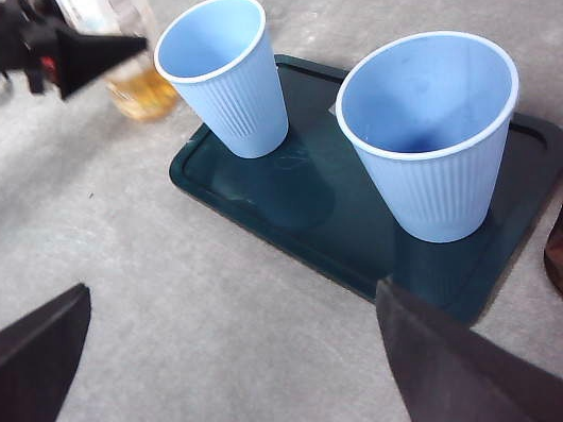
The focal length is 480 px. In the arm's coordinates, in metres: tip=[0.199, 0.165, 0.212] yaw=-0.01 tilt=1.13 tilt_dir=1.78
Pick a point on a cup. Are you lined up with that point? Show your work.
Cup: pixel (425, 106)
Where the gripper would land if it went straight down: below the image
Offset right in the image ≈ 0.073 m
Offset up in the image ≈ 0.166 m
Image right, in the arm's axes = (cos(yaw), sin(yaw)) = (cos(-0.01), sin(-0.01)) = (1.000, -0.010)
Image up, in the arm's axes = (-sin(yaw), cos(yaw)) = (0.010, 1.000)
Move = offset right × image right + offset up × image up = 0.073 × (1.000, -0.010) + 0.166 × (0.010, 1.000) = (0.075, 0.165) m
Target = tip + move = (0.199, 0.165) + (0.075, 0.165) = (0.274, 0.330) m
Length of the move = √(0.075² + 0.165²) = 0.181 m
Lined up (within 0.02 m)? 0.181 ≥ 0.02, so no
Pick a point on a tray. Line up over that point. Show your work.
Tray: pixel (306, 197)
Where the gripper would land if it went straight down: below the image
Offset right in the image ≈ -0.018 m
Offset up in the image ≈ 0.167 m
Image right, in the arm's axes = (cos(yaw), sin(yaw)) = (cos(-0.01), sin(-0.01)) = (1.000, -0.010)
Image up, in the arm's axes = (-sin(yaw), cos(yaw)) = (0.010, 1.000)
Move = offset right × image right + offset up × image up = -0.018 × (1.000, -0.010) + 0.167 × (0.010, 1.000) = (-0.016, 0.167) m
Target = tip + move = (0.199, 0.165) + (-0.016, 0.167) = (0.183, 0.332) m
Length of the move = √((-0.016)² + 0.167²) = 0.168 m
Already lined up (within 0.02 m)? 0.168 ≥ 0.02, so no
